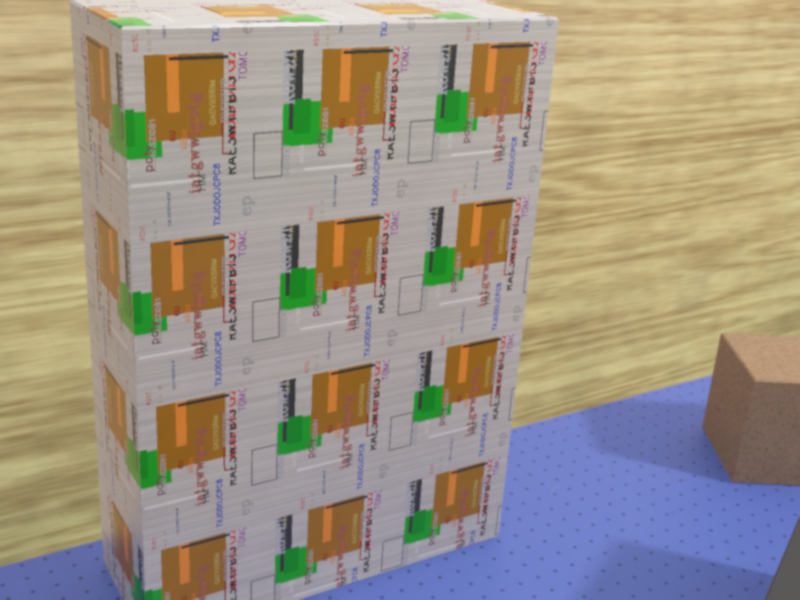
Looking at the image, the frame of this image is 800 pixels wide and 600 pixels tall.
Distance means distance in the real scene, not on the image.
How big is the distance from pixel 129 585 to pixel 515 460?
21.0 centimetres

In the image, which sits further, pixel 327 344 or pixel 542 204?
pixel 542 204

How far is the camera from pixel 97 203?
35.4 cm

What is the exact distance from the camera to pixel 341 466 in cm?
40.4

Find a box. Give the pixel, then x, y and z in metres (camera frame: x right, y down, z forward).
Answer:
[303, 281], at (-0.034, -0.006, 0.364)

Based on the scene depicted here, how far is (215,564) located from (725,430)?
10.99 inches

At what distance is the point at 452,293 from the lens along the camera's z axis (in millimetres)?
401

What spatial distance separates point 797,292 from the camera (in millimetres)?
1188

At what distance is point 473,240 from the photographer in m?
0.397

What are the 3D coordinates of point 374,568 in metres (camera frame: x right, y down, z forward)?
(-0.011, 0.112, 0.434)

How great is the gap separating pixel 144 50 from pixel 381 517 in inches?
8.38

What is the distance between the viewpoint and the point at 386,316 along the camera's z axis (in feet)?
1.275

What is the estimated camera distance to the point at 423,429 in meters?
0.419

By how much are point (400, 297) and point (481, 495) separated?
0.112 meters

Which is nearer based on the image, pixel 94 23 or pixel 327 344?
pixel 94 23

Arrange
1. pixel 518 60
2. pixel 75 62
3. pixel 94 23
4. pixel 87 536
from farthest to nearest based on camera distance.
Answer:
pixel 87 536, pixel 518 60, pixel 75 62, pixel 94 23

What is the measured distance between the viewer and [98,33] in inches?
12.66

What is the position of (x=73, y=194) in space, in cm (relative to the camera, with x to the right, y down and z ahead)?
(-22.2, -7.2, 70.7)
